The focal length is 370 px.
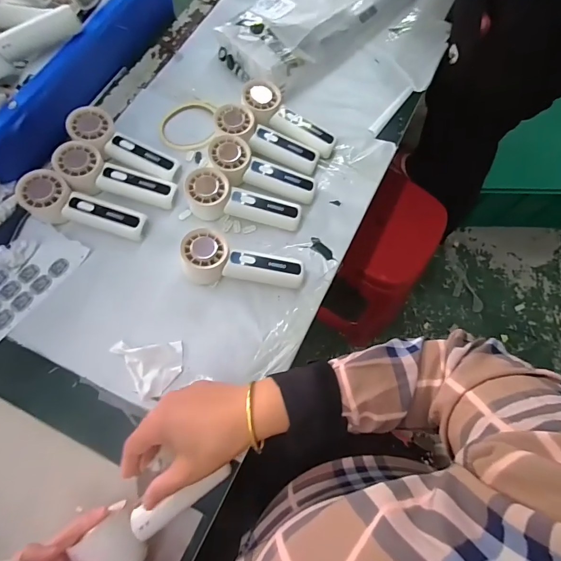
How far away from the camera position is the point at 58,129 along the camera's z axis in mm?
540

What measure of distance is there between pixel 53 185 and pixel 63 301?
5.87 inches

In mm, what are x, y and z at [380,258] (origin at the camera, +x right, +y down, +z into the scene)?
(223, -53, 816)

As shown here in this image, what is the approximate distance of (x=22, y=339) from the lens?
46.5 centimetres

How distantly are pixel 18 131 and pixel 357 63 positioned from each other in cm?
53.1

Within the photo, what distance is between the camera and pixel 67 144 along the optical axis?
1.605ft

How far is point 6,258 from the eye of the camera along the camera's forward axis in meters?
0.474

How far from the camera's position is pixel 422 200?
84.8 cm

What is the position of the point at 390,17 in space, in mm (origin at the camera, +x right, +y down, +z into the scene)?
(202, -485, 646)

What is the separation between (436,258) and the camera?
1304mm

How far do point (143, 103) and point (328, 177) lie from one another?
12.37 inches

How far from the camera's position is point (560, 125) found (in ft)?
3.885

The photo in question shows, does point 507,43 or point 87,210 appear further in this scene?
point 507,43

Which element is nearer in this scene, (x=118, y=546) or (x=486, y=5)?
(x=118, y=546)

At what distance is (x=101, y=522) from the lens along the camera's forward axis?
376 mm

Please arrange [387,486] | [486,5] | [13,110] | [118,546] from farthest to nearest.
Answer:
[486,5], [13,110], [118,546], [387,486]

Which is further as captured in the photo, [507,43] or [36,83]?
[507,43]

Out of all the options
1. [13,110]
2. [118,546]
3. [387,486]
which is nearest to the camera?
[387,486]

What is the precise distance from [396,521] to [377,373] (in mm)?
142

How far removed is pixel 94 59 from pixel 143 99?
8.3 cm

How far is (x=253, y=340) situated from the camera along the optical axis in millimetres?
475

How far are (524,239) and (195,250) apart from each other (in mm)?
1323

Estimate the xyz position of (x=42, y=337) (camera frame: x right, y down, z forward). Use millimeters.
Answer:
(-291, 67, 466)
